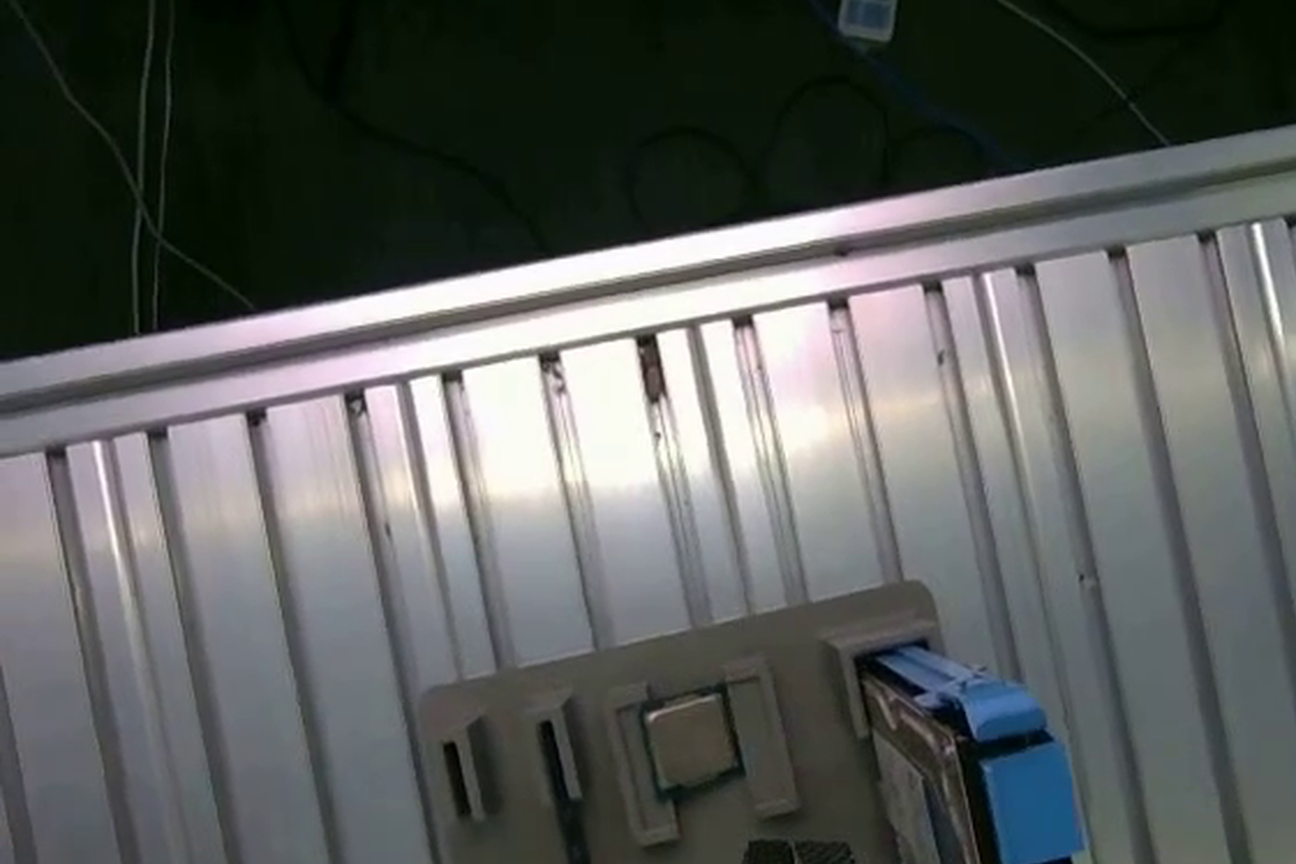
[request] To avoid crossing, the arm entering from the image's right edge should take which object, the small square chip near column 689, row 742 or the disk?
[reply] the disk
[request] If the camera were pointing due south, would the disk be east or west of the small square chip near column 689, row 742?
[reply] west
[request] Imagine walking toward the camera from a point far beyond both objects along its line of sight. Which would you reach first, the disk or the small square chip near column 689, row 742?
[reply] the small square chip
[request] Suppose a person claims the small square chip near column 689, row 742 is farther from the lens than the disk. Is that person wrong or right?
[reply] right
